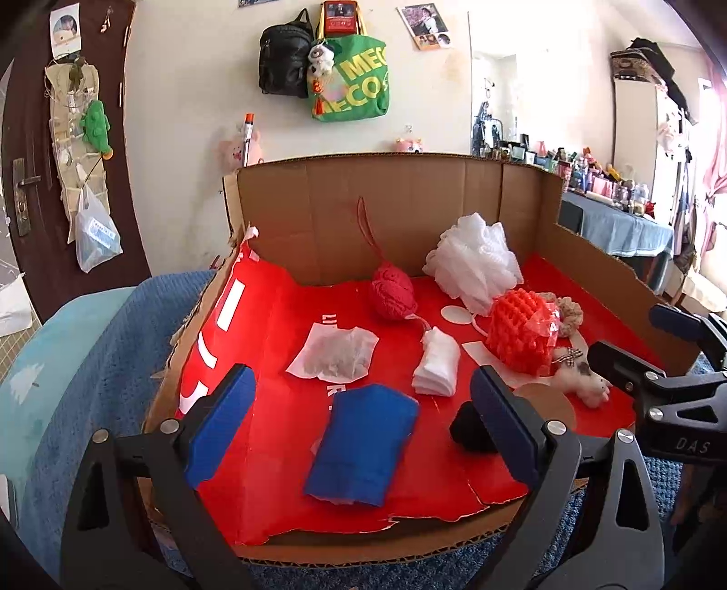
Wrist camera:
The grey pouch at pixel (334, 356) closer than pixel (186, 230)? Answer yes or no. Yes.
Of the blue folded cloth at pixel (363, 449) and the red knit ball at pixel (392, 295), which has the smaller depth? The blue folded cloth.
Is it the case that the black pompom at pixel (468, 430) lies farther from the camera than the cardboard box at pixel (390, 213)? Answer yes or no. No.
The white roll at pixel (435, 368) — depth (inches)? 6.4 in.
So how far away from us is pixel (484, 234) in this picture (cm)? 24.9 cm.
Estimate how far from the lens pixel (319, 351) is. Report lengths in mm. 203 mm.
